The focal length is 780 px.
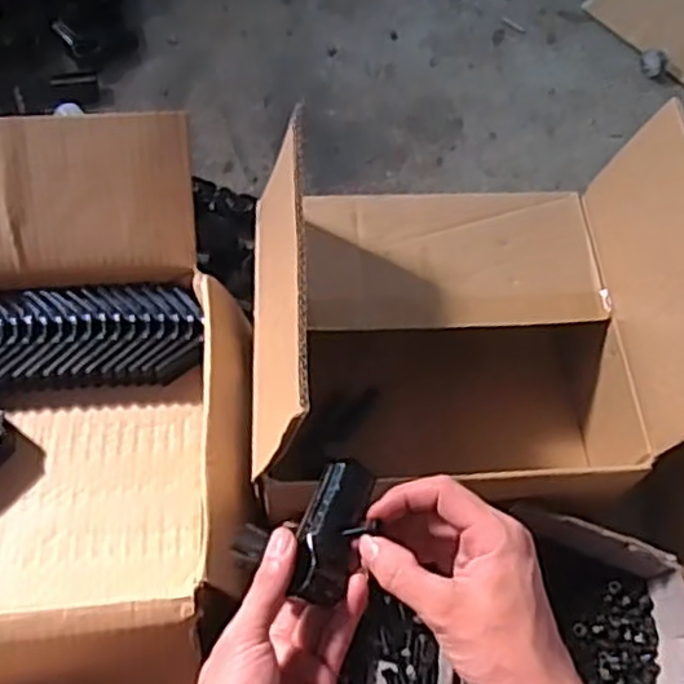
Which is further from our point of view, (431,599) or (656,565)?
(656,565)

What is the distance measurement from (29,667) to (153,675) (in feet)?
0.277

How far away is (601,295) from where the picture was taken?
692 mm

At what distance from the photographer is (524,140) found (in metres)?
0.951

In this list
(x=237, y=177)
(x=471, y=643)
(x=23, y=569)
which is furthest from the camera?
(x=237, y=177)

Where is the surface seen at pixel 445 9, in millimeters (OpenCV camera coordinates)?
(145, -466, 1059)

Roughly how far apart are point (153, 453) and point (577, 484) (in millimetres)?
350

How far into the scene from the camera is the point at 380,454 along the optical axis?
75.1cm

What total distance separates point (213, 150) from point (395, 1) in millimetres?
366

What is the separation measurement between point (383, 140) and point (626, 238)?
37.2cm

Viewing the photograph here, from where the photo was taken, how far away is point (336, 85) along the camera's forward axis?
3.219ft

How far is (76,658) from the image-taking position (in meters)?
0.565

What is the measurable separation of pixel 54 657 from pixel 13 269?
0.317 m

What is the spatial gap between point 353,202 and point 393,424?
21.5 cm

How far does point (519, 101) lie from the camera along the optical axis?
3.224 ft

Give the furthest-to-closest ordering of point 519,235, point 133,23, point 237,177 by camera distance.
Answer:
point 133,23 > point 237,177 > point 519,235

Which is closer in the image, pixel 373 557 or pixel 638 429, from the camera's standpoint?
pixel 373 557

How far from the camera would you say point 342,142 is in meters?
0.939

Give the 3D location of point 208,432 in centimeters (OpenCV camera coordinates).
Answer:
(-10.5, 7.0, 62.8)

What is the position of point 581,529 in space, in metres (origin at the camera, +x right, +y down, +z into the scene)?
(0.193, 0.150, 0.643)

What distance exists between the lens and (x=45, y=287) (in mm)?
697

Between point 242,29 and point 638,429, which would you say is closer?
point 638,429

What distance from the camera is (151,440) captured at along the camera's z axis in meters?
0.676
